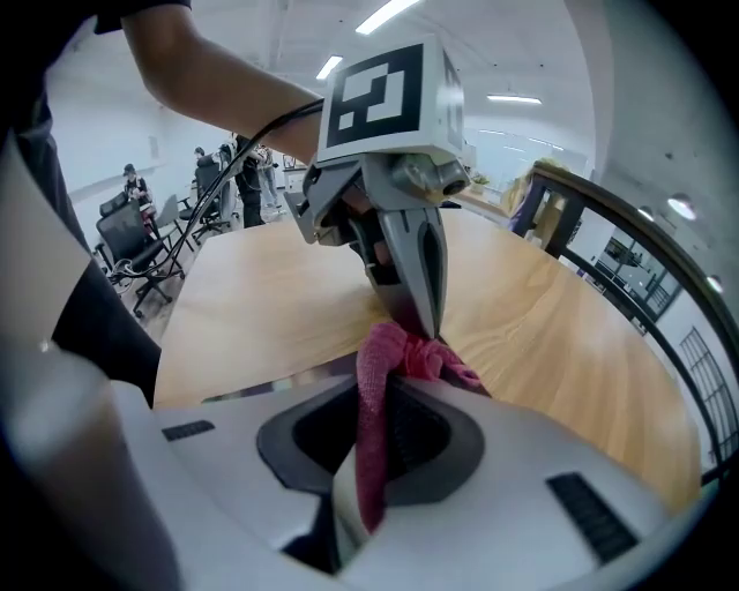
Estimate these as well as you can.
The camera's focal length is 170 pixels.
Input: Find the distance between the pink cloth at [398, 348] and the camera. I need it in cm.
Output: 11.4
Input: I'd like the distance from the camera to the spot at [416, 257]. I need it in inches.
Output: 4.1
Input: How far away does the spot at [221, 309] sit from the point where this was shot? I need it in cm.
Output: 14.4
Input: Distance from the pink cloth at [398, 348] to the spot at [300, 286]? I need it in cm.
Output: 12.6
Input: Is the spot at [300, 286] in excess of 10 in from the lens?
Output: nope
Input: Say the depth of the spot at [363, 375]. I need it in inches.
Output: 3.8
